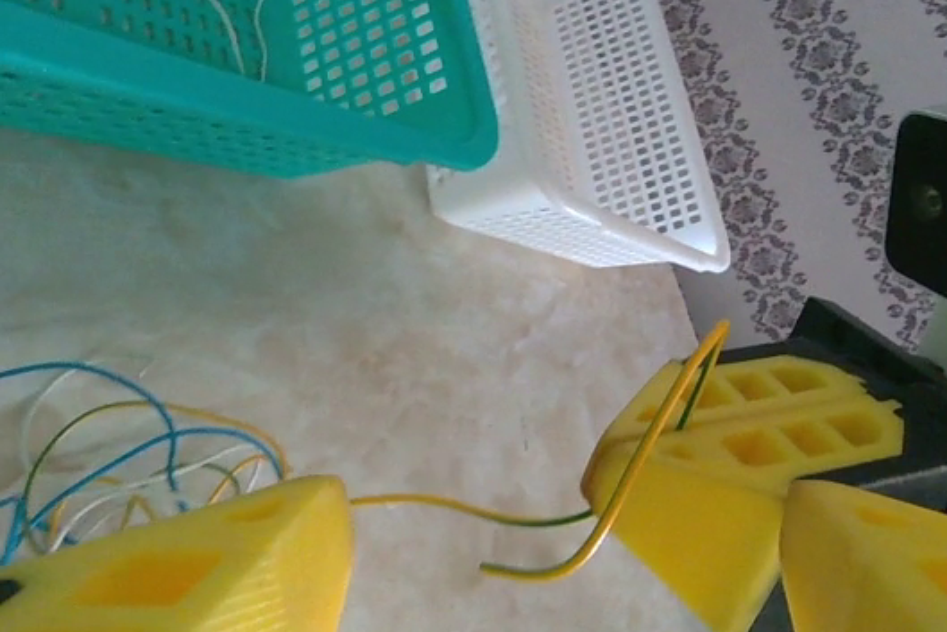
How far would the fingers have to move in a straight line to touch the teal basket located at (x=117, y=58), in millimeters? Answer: 170 millimeters
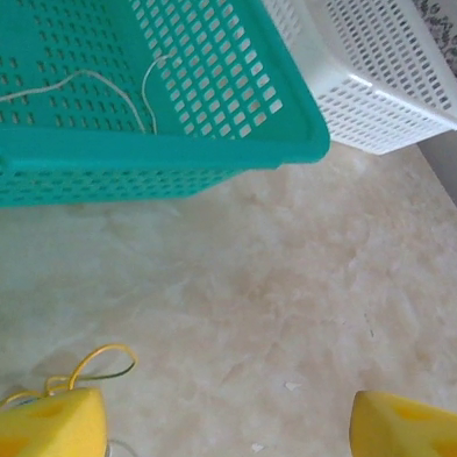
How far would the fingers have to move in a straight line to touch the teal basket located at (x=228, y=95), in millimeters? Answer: 264 millimeters
